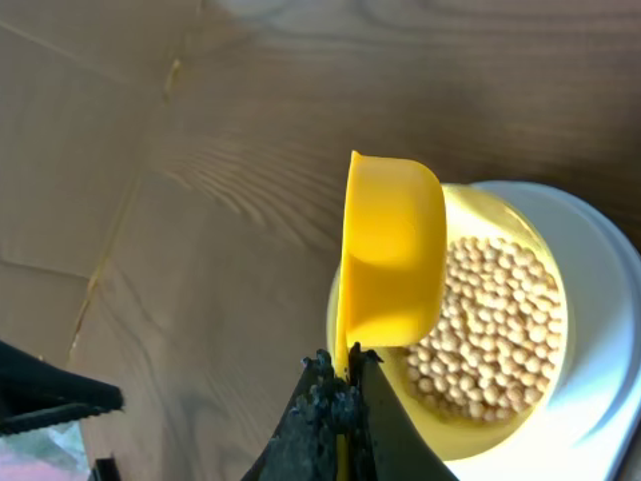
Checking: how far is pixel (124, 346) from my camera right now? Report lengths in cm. 66.3 centimetres
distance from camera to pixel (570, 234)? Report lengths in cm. 19.2 centimetres
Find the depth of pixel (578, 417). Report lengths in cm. 17.6 centimetres
